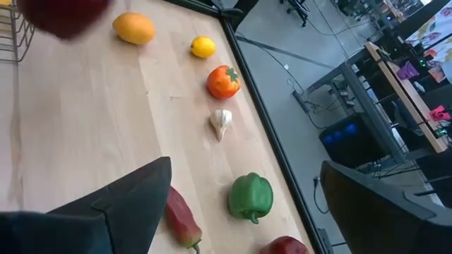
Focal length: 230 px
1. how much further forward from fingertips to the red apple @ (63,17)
approx. 12.6 cm
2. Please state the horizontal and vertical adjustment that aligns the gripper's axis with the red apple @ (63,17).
15.7 cm left and 7.7 cm up
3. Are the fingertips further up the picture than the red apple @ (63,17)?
no
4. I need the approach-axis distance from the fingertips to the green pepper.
approx. 24.3 cm
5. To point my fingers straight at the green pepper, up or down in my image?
down
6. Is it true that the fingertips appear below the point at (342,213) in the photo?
no
